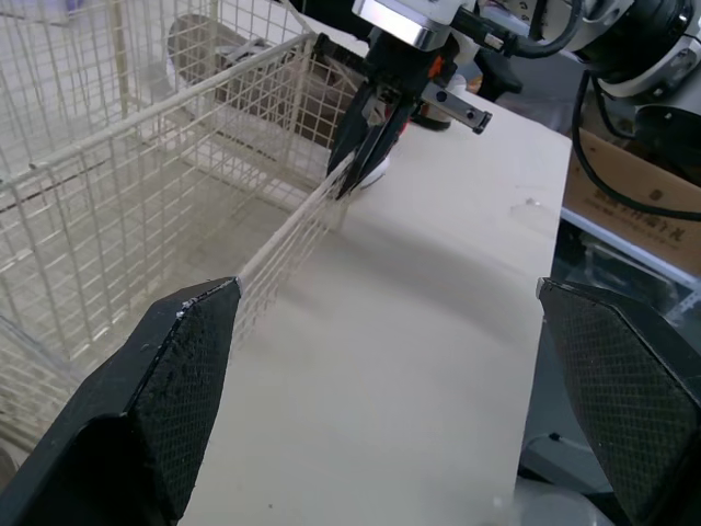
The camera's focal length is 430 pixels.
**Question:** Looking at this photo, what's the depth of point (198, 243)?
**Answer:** Around 12.7 inches.

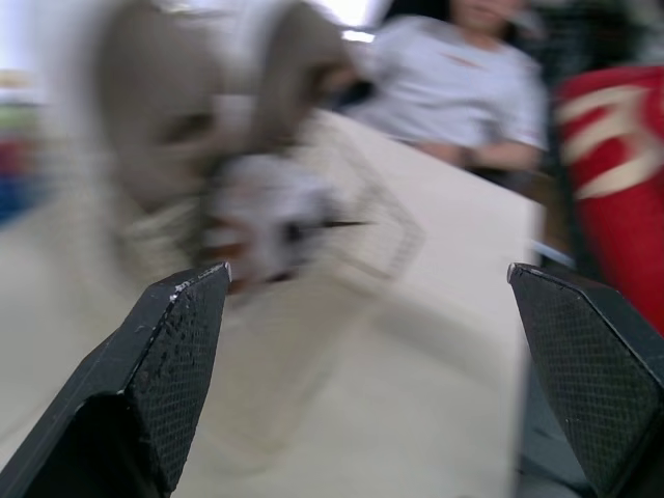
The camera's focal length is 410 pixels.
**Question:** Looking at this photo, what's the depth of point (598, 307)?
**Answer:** Around 2.7 inches.

